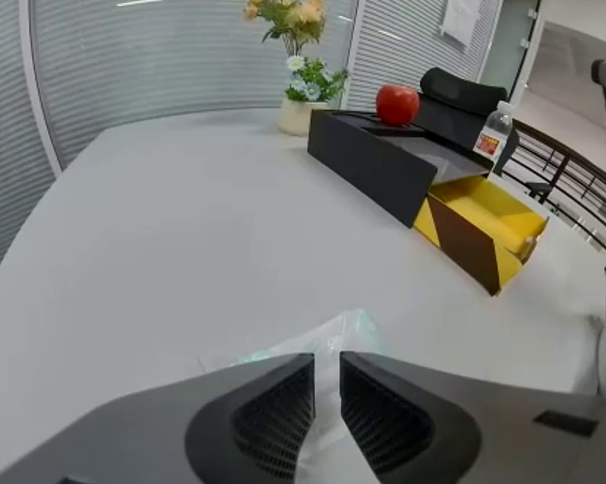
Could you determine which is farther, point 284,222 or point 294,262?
point 284,222

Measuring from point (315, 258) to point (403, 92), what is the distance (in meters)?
0.34

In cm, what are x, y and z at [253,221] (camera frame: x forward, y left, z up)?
(23.6, 5.3, 2.2)

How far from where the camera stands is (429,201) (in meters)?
0.21

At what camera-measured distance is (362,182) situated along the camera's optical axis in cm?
29.7

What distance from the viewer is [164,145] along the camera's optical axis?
16.06 inches

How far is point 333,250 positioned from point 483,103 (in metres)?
0.95

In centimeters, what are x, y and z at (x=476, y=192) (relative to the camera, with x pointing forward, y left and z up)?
(30.5, -29.3, 8.7)

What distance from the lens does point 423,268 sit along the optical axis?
0.20 m

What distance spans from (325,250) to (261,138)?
36.1 centimetres

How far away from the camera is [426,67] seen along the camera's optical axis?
0.89 meters

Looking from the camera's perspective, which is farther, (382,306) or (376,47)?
(376,47)

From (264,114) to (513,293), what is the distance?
0.75 m

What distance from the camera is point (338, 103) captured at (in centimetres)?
85.4

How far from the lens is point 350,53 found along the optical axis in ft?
2.33

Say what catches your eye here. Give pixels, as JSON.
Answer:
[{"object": "packet", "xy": [350, 338]}]

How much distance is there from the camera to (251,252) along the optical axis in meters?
0.20

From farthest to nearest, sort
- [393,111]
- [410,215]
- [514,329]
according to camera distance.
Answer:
[393,111] → [410,215] → [514,329]
